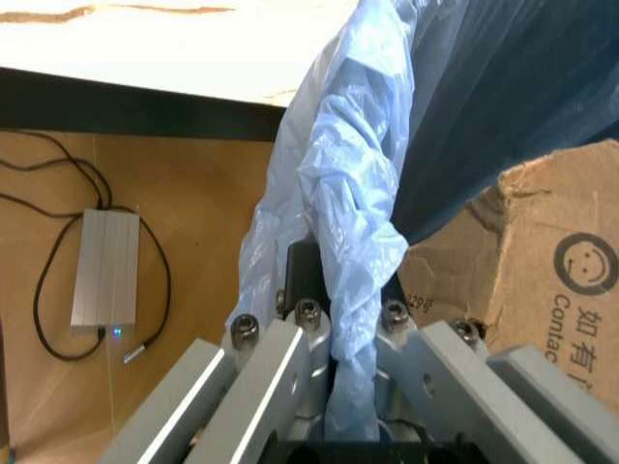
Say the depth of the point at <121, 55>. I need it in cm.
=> Around 17.5 cm
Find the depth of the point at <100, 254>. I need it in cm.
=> Around 80.2 cm
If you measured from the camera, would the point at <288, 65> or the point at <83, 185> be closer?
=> The point at <288, 65>
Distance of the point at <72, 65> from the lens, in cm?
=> Around 17.0 cm
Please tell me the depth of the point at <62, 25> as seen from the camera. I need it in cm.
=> Around 15.5 cm
